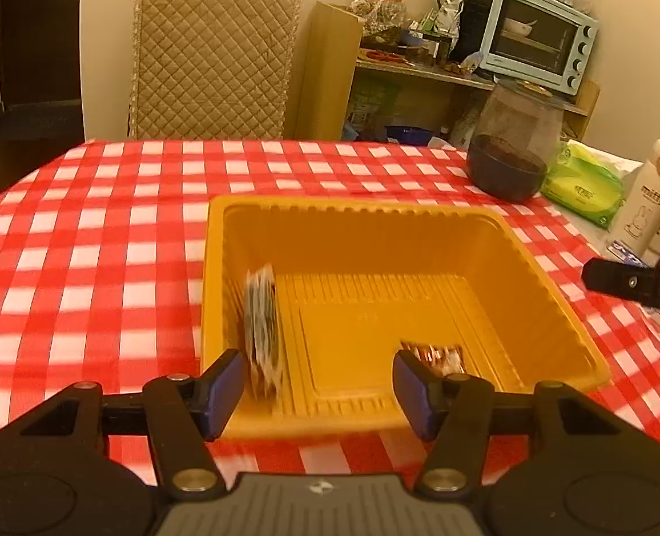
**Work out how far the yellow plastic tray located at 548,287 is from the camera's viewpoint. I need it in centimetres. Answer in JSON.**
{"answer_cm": 32.0}

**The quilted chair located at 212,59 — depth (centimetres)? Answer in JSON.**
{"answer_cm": 97.8}

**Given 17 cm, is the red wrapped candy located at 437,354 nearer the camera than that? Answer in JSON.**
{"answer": false}

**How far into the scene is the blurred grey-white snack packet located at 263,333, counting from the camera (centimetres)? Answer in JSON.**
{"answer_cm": 26.4}

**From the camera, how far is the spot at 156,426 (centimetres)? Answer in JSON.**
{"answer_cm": 7.6}

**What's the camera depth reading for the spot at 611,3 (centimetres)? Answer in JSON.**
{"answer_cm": 97.9}

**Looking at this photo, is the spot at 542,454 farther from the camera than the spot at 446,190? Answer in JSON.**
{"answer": false}

